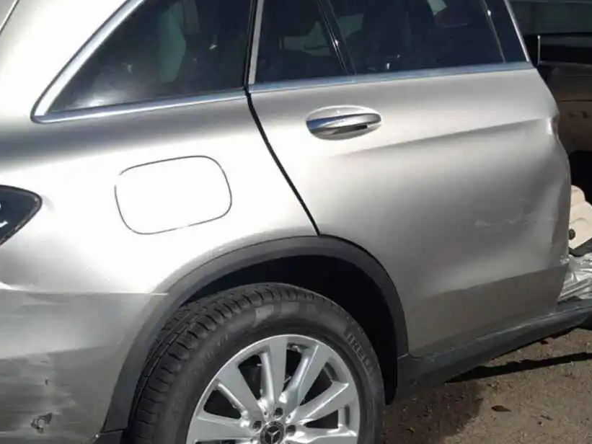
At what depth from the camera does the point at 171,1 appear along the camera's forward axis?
9.91ft

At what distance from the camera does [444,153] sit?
340 centimetres

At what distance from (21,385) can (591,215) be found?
9.66 ft

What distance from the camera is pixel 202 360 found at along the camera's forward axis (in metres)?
2.85

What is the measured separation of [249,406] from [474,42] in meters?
1.54

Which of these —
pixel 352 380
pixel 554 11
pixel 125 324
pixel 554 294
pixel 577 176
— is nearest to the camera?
pixel 125 324

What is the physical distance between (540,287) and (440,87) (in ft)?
2.76

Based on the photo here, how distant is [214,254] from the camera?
9.33ft

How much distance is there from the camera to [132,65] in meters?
2.93

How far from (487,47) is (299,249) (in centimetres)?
118

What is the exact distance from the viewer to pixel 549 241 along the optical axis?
3.75 metres

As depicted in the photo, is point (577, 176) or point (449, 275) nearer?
point (449, 275)

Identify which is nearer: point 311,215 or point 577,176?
point 311,215

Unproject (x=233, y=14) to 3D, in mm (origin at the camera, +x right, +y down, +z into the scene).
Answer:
(-181, -612, 3152)

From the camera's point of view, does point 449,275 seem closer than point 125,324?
No

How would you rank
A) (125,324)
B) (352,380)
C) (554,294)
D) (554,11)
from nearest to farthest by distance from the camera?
1. (125,324)
2. (352,380)
3. (554,294)
4. (554,11)

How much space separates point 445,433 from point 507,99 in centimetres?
130

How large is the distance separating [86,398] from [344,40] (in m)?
1.38

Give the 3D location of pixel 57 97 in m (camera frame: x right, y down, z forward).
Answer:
(-0.62, -0.32, 2.79)

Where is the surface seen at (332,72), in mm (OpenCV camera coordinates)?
(114, -459, 3270)

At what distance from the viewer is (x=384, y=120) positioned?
3.27m

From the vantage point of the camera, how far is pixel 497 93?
3.62 m

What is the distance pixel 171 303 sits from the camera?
9.16ft
